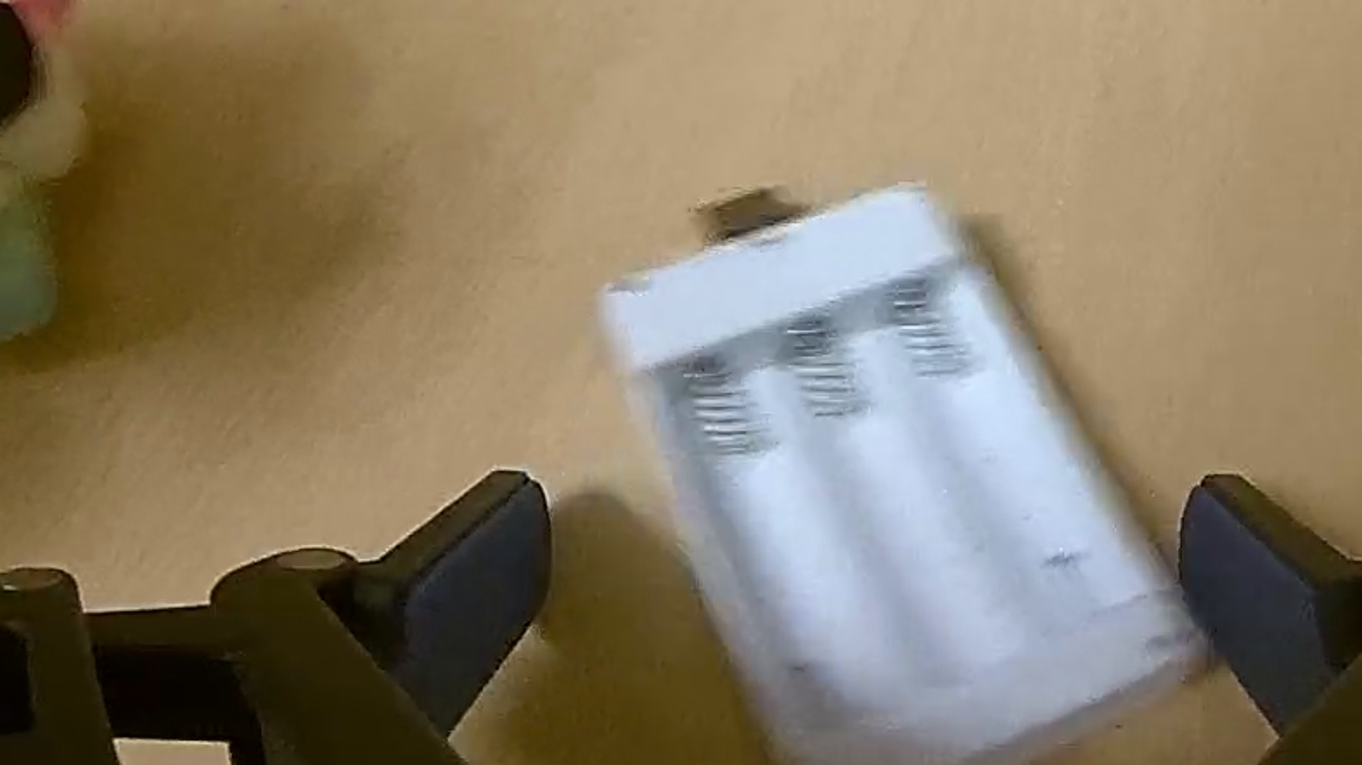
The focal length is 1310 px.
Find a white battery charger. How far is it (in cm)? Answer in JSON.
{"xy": [905, 495], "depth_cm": 16.8}
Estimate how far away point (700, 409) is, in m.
0.176
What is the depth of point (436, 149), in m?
0.212
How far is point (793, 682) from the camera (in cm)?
15.5
